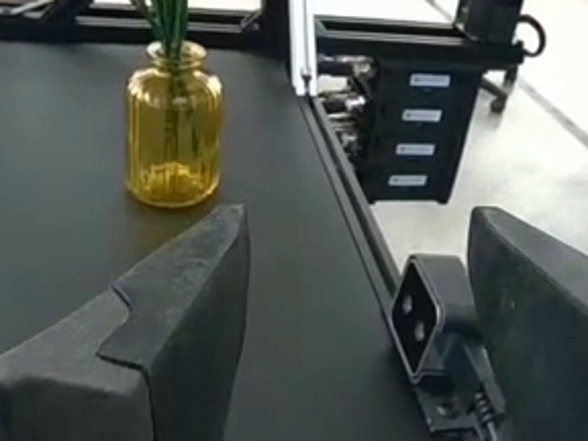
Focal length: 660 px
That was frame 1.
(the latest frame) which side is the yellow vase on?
Left.
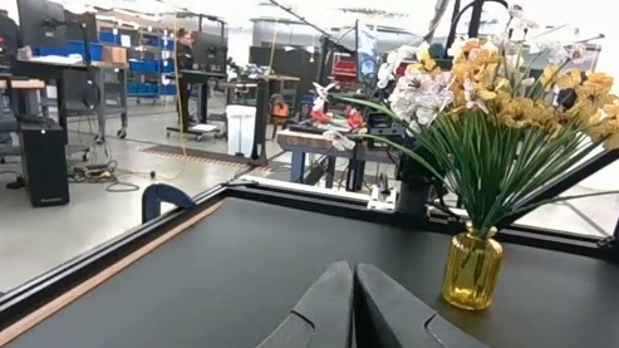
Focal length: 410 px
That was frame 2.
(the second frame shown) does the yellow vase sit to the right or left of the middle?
Right.
